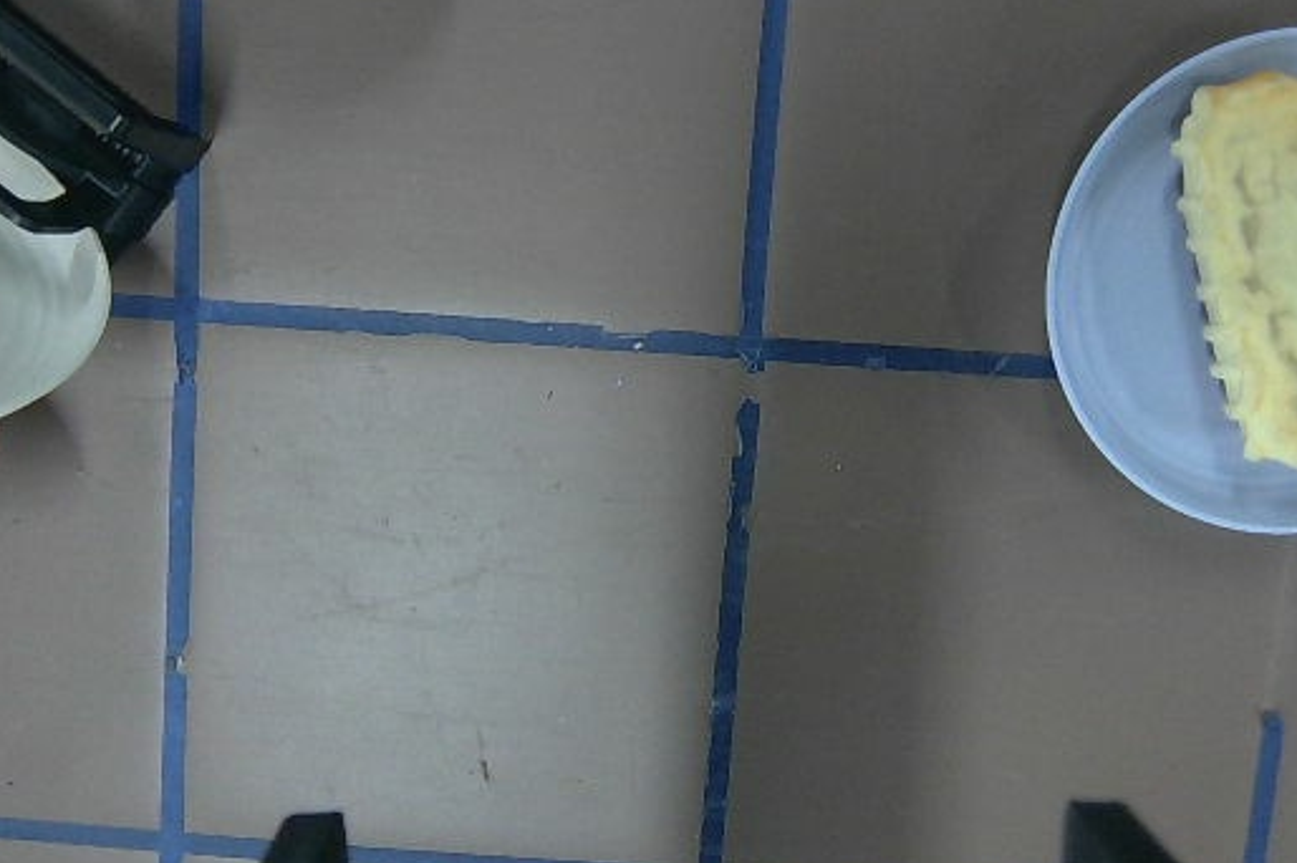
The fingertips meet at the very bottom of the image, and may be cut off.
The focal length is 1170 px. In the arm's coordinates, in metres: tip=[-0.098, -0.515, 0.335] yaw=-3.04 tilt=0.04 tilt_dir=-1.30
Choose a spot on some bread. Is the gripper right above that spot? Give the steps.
Bread: pixel (1273, 147)
Where the gripper would land: (646, 491)
Gap right in the picture ≈ 0.234 m
Gap up in the picture ≈ 0.131 m
Picture right, in the arm's axes = (cos(yaw), sin(yaw)) = (cos(-3.04), sin(-3.04)) = (-0.995, -0.101)
Picture up, in the arm's axes = (-sin(yaw), cos(yaw)) = (0.101, -0.995)
Move = gap right * picture right + gap up * picture up = 0.234 * (-0.995, -0.101) + 0.131 * (0.101, -0.995) = (-0.220, -0.154) m
Target = tip + move = (-0.098, -0.515) + (-0.220, -0.154) = (-0.318, -0.669) m
Distance to move = sqrt((-0.220)^2 + (-0.154)^2) = 0.269 m
Lined up (within 0.02 m)? 0.269 >= 0.02, so no
